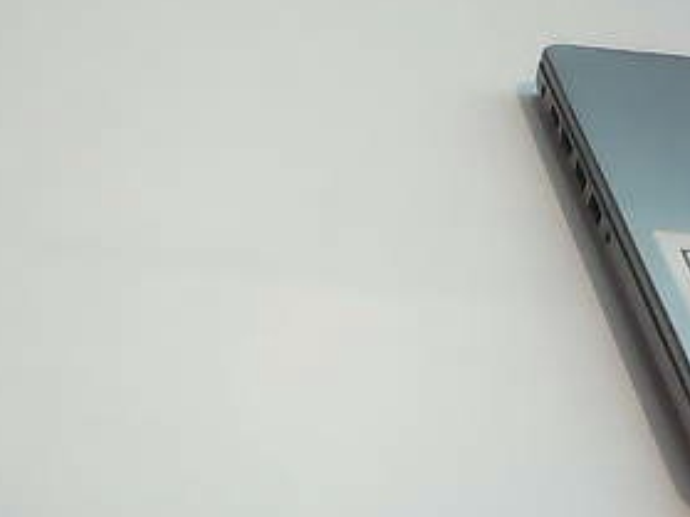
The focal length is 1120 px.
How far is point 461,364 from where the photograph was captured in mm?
339

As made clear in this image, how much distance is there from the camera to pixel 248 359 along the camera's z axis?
0.32m

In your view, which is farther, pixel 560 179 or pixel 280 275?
pixel 560 179

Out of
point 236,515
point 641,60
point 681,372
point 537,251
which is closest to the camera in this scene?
point 236,515

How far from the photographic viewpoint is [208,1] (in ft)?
1.68

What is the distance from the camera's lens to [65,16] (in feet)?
1.56

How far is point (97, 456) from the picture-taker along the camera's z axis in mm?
287

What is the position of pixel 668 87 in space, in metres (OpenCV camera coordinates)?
(0.126, -0.068, 0.458)

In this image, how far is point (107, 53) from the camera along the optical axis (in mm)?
458

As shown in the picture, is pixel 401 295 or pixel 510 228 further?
pixel 510 228

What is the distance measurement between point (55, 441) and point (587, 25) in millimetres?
363

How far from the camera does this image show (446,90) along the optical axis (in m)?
0.48

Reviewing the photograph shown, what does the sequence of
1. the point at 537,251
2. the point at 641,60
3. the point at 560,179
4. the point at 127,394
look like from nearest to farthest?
the point at 127,394, the point at 537,251, the point at 560,179, the point at 641,60

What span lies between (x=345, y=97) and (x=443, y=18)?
3.97 inches

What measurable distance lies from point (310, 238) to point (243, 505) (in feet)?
0.38

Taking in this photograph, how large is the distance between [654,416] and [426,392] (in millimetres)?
64

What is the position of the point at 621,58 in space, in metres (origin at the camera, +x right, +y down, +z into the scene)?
(0.113, -0.083, 0.476)

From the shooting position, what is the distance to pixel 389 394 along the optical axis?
324 mm

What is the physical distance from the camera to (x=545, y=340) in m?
0.35

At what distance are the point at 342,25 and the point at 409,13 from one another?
0.04 m

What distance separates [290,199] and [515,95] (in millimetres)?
136

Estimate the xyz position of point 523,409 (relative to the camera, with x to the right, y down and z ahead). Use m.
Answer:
(0.049, 0.042, 0.329)

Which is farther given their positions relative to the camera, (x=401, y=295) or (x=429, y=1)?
(x=429, y=1)
